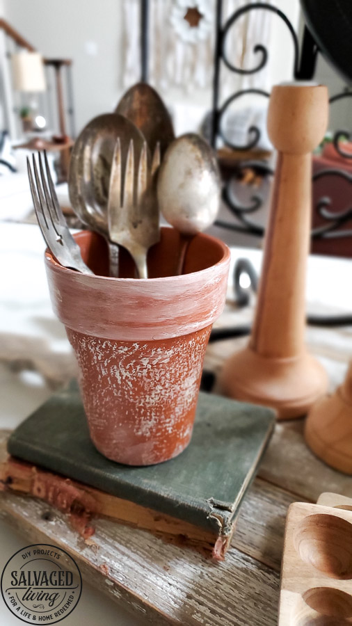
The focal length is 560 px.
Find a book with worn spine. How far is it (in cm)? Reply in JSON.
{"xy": [144, 490], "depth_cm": 31.7}
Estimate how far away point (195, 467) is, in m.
0.338
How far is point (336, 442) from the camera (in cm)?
37.9
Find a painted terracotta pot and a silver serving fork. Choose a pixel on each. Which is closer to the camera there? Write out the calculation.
Painted terracotta pot: pixel (141, 341), depth: about 28.7 cm
Silver serving fork: pixel (134, 205), depth: about 34.8 cm
Depths: 28.7 < 34.8
Answer: painted terracotta pot
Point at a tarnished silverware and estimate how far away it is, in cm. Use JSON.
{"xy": [99, 172], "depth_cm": 35.0}
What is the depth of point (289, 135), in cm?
36.8
